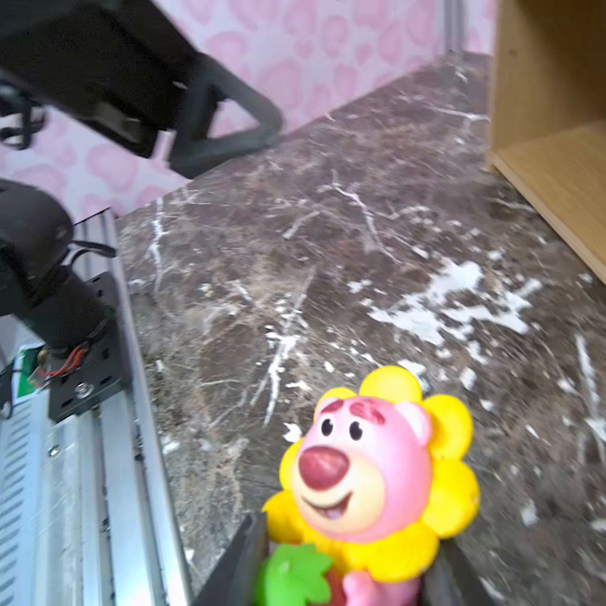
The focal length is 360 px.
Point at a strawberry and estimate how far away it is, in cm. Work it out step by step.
Position in the image: (298, 595)
Edge pixels: (254, 598), (345, 598)
Size in the image = 345 − 254 = 91 px
Physical size ≈ 1.7 cm
Distance from the camera = focal length × physical size / size in the image = 360 × 1.7 / 91 = 6.7 cm
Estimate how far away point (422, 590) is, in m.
0.08
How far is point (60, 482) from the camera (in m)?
0.28
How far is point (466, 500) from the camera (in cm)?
7.9
